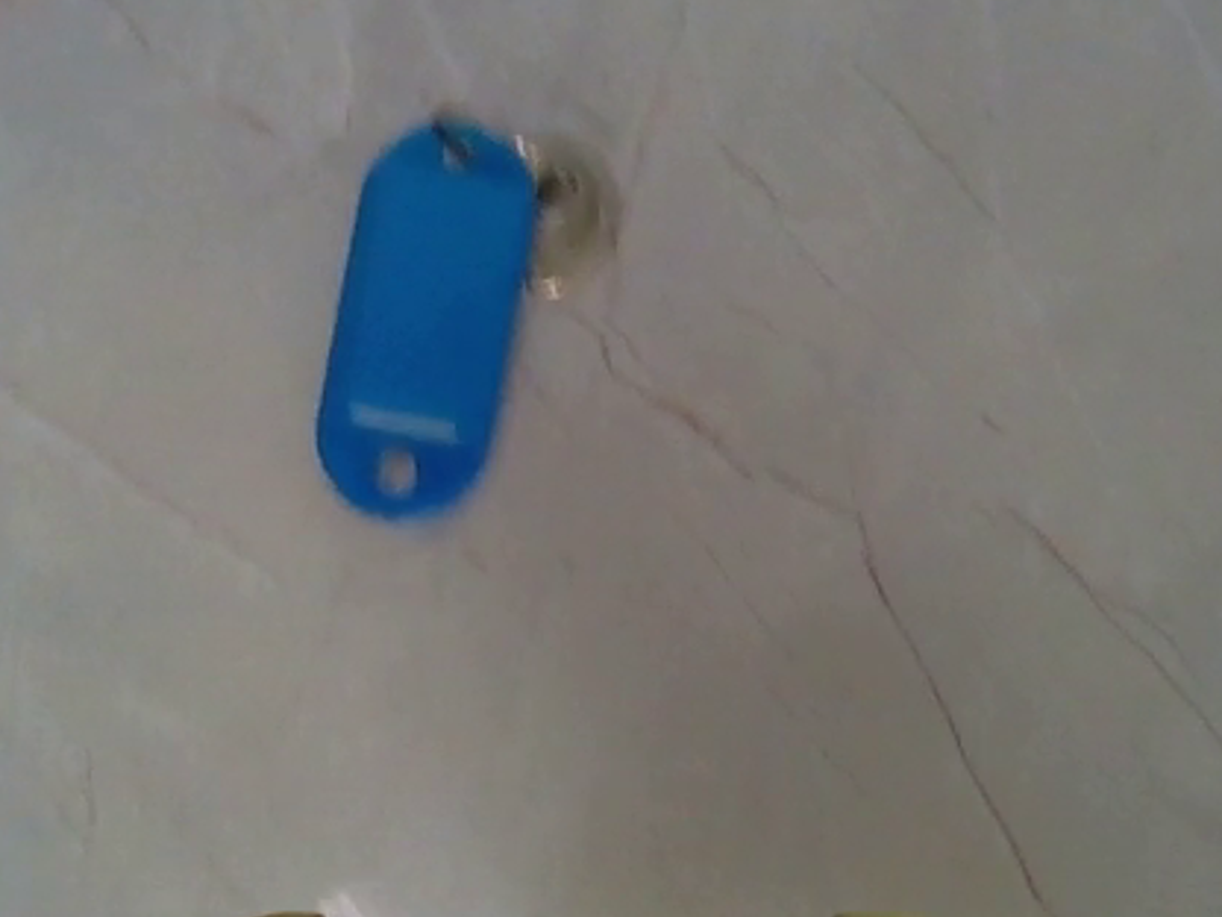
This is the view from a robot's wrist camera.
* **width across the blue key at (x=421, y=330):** 2.2 cm.
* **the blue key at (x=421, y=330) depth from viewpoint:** 13.6 cm.
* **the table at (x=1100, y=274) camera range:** 12.4 cm.
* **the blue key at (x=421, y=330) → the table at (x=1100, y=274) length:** 7.6 cm.
